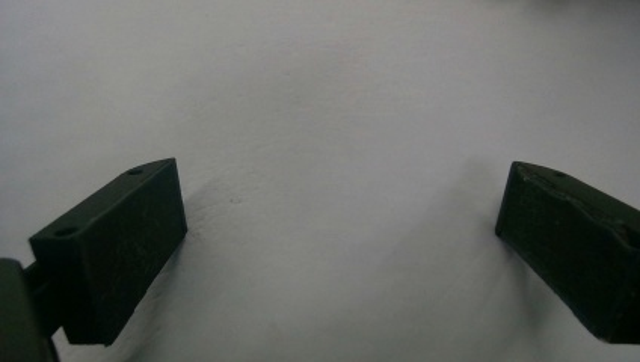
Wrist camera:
Judging by eye, point (412, 35) is 13.3 cm from the camera.
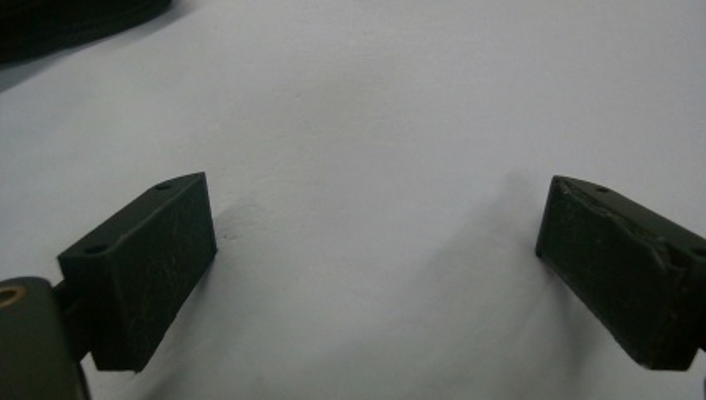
Judging by eye, point (95, 112) is 11.7 cm from the camera.
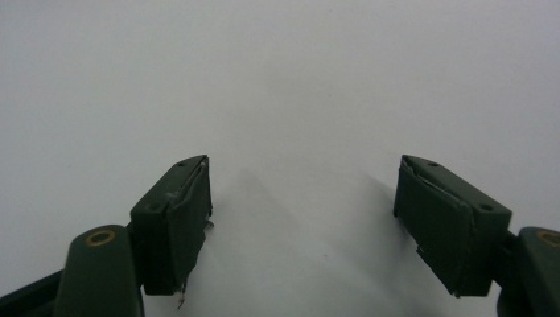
Judging by eye, point (251, 177) is 11.4 cm from the camera.
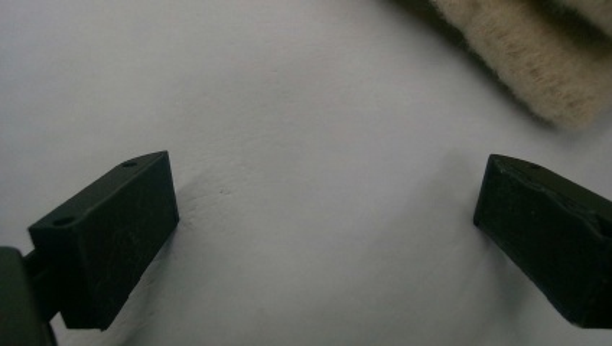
Judging by eye, point (414, 261) is 9.4 cm from the camera.
